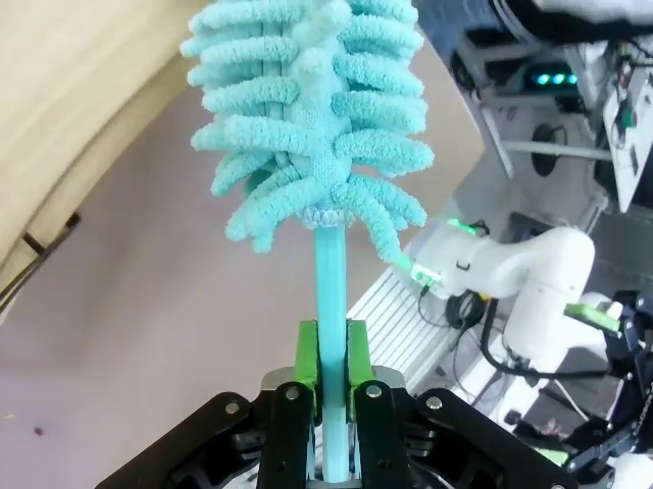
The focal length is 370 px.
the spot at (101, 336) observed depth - 454 millimetres.
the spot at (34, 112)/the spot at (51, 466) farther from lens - The spot at (51, 466).
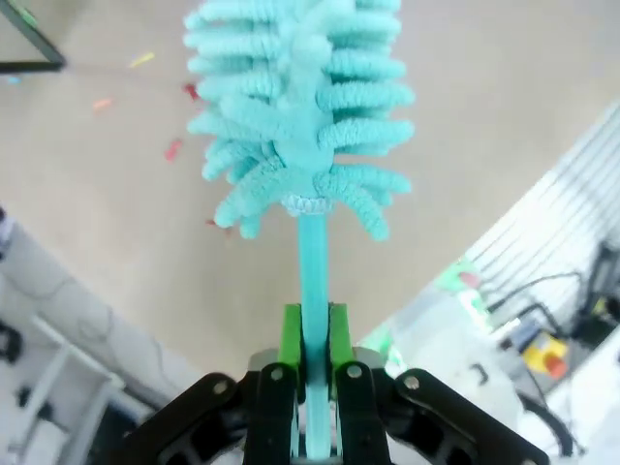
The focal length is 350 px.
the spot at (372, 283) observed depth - 357 millimetres.
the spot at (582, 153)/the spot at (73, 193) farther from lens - The spot at (582, 153).
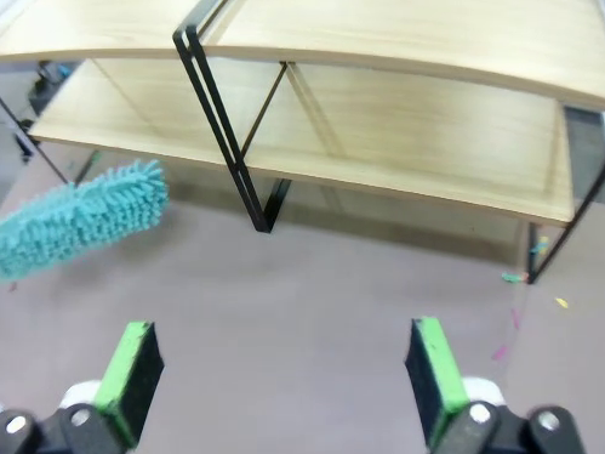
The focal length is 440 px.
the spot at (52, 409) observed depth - 555 millimetres.
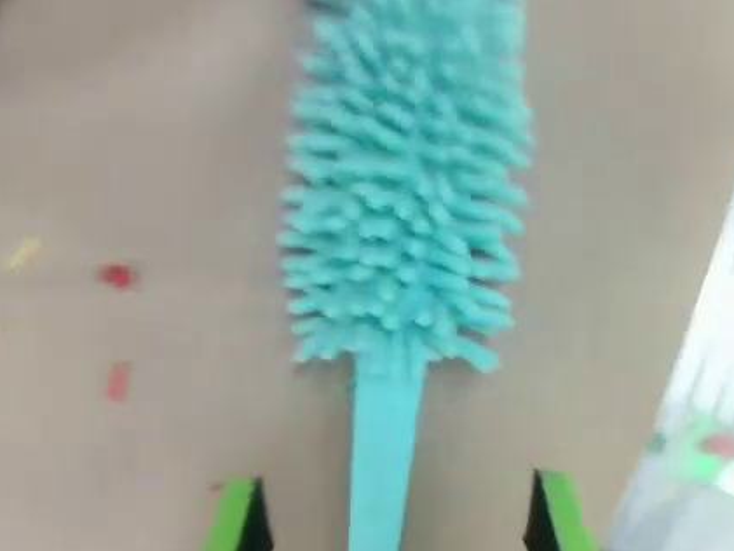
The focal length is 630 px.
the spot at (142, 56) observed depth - 315 millimetres.
